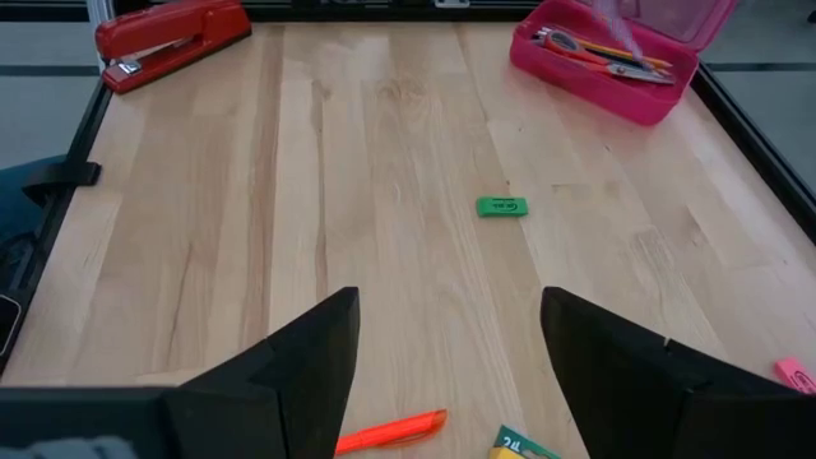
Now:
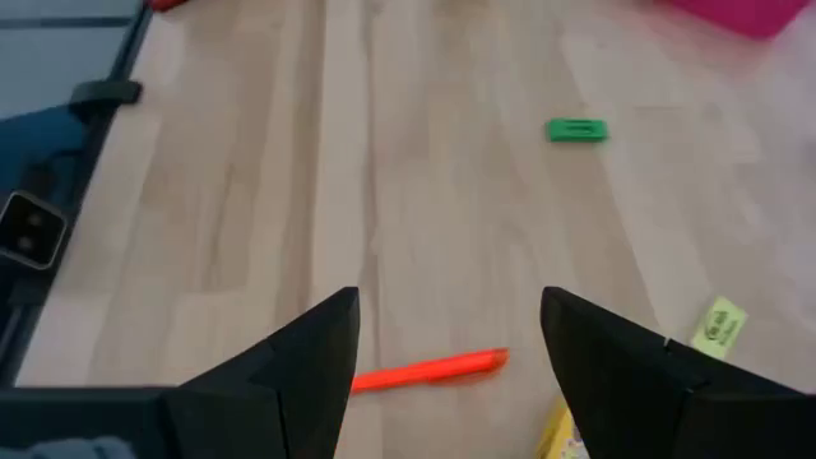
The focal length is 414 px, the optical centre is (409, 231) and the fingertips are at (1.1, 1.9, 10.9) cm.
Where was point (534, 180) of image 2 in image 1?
[467, 253]
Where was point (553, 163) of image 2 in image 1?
[483, 238]
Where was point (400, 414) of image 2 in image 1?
out of view
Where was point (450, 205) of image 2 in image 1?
[394, 278]
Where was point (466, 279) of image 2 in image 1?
[409, 346]
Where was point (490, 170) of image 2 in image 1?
[428, 244]
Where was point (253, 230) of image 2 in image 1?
[211, 309]
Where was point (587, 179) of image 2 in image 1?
[511, 251]
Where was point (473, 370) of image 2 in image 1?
[417, 431]
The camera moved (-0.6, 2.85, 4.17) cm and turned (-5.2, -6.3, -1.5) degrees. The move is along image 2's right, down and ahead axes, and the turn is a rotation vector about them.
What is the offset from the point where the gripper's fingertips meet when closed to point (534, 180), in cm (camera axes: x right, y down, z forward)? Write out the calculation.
Same point in image 1: (467, 253)
Lens distortion: small
Without the rotation = (467, 253) rotated by (5.2, 6.3, 1.5) degrees = (514, 218)
Parallax in y = 218 − 180 = 38 px
Pixels from centre = 218 − 231 = -13 px
Depth = (focal length × move down − pixels from centre × move ahead) / parallax = (414 × 2.85 − (-13) × 4.17) / 38 = (1179.9 − (-54.21)) / 38 = 1234.11 / 38 = 32.5 cm
Right of the camera = (x − centre x) × depth / focal length = (534 − 409) × 32.5 / 414 = 9.8 cm
Down from the camera = (y − centre y) × depth / focal length = (180 − 231) × 32.5 / 414 = -4.0 cm
Offset = (right, down, depth) − fingertips = (9.8, -4.0, 32.5) − (1.1, 1.9, 10.9) = (8.7, -5.9, 21.6) cm
If I closed now, would that point be between the fingertips? no
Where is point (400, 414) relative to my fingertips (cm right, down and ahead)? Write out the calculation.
Same point in image 1: out of view, so can't triangulate
Estimated depth ≈ 25.0 cm
Right of the camera = (x − centre x) × depth / focal length = (400 − 409) × 25.0 / 414 = -0.5 cm
Down from the camera = (y − centre y) × depth / focal length = (414 − 231) × 25.0 / 414 = 11.1 cm
Offset = (right, down, depth) − fingertips = (-0.5, 11.1, 25.0) − (1.1, 1.9, 10.9) = (-1.6, 9.2, 14.1) cm
If I closed now, would that point be between the fingertips? no
